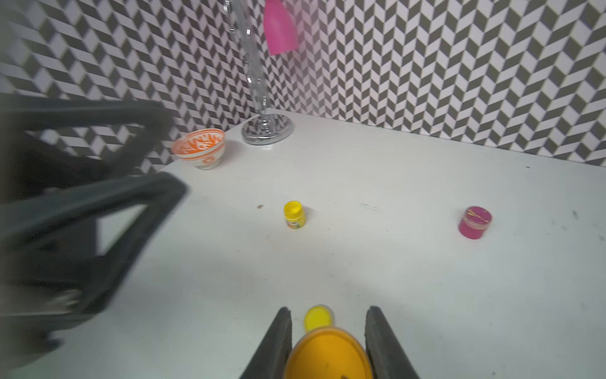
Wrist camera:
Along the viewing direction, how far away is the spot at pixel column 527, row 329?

233 mm

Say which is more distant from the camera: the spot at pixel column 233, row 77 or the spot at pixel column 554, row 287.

the spot at pixel column 233, row 77

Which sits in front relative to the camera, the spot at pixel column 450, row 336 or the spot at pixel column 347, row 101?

the spot at pixel column 450, row 336

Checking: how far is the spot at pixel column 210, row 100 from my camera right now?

631 mm

